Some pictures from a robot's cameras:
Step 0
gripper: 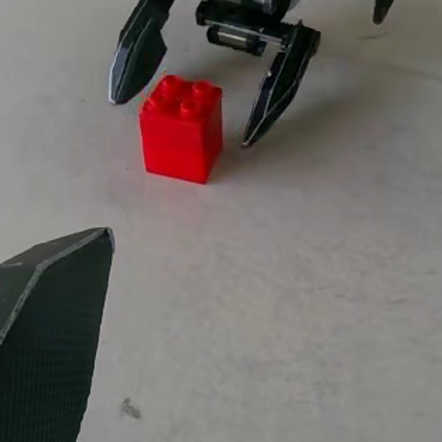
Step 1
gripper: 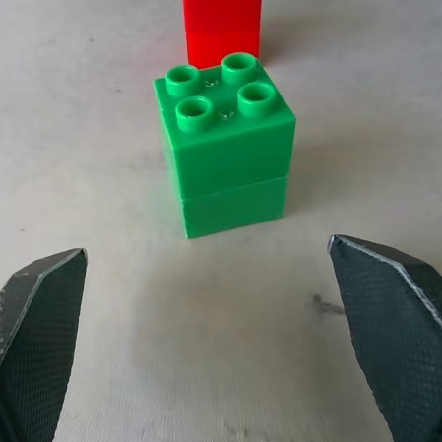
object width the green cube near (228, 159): 34mm
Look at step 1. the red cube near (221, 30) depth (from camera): 157mm
